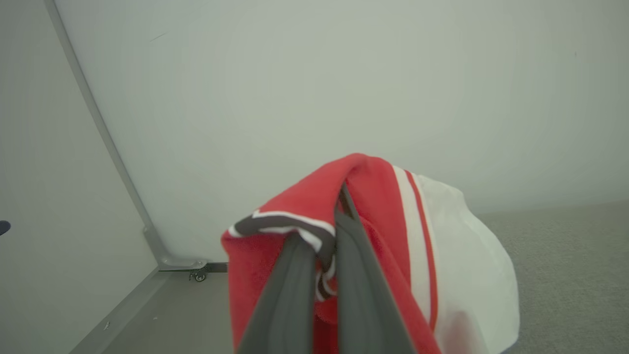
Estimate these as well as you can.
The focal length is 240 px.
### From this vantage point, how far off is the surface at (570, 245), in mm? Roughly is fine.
Approximately 341 mm.

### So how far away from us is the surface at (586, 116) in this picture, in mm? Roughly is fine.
Somewhere near 528 mm.

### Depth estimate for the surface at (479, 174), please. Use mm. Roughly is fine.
648 mm or so.

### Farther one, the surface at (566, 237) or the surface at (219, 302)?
The surface at (219, 302) is further.

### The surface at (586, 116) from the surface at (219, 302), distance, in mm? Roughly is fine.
It comes to 1182 mm.

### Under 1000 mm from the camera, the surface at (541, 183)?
yes

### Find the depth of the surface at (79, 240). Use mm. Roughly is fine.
About 737 mm from the camera.

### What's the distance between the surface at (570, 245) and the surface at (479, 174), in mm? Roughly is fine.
Estimated: 340 mm.

